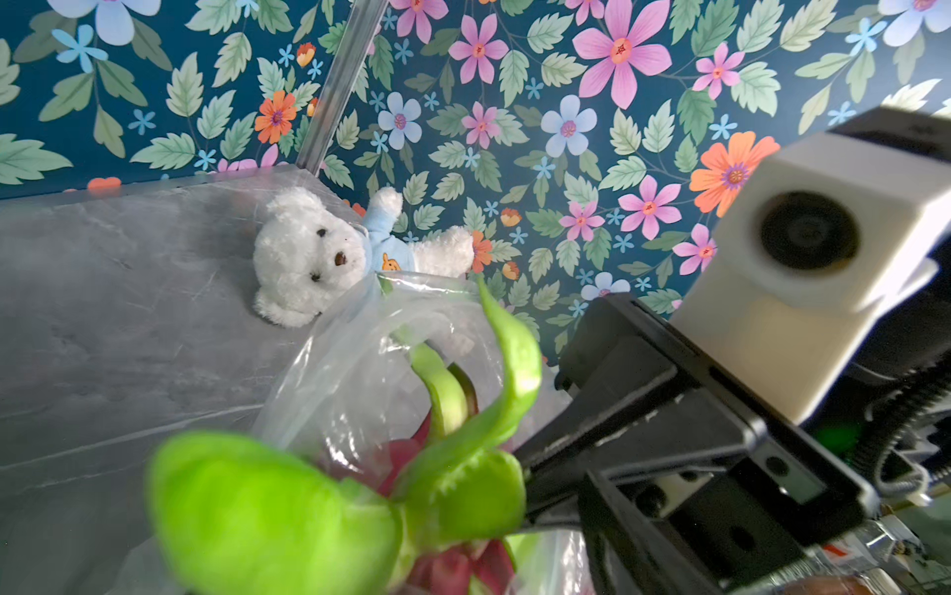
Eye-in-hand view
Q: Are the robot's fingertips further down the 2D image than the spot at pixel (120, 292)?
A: yes
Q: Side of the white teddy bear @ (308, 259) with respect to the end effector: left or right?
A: left
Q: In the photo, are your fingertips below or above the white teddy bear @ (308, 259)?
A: below
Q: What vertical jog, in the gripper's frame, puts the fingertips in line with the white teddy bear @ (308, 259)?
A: down: 0.038 m
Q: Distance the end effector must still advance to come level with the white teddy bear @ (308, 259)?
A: 0.276 m
